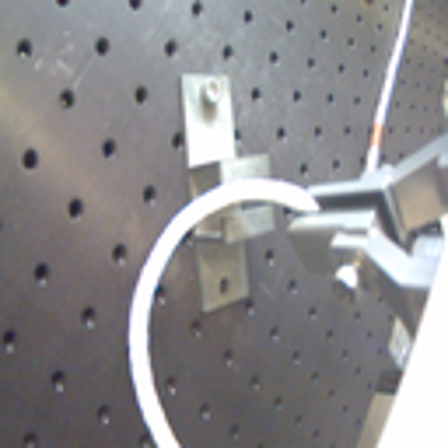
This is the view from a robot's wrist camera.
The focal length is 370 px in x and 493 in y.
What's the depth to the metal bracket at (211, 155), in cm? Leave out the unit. 17.4
